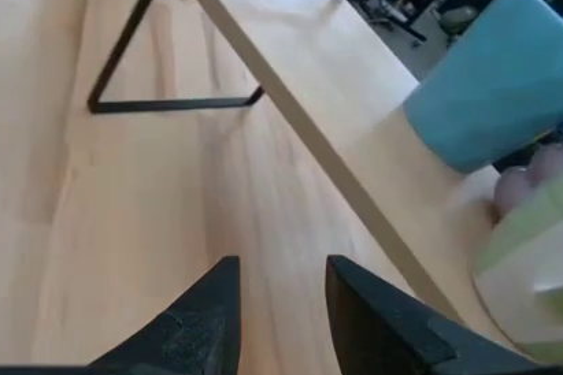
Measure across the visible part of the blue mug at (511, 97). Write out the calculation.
True size: about 7.8 cm
Edges: (453, 43), (546, 130)
Size in pixels = sqrt((546 - 453)^2 + (130 - 43)^2) = 127 px
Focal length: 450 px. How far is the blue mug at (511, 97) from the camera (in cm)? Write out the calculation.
Depth = focal length * true size / size in pixels = 450 * 7.8 / 127 = 27.6 cm
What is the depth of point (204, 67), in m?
0.490
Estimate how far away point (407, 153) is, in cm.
27.4
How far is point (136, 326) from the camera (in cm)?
26.8
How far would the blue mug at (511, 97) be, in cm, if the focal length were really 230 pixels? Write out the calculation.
Depth = focal length * true size / size in pixels = 230 * 7.8 / 127 = 14.1 cm
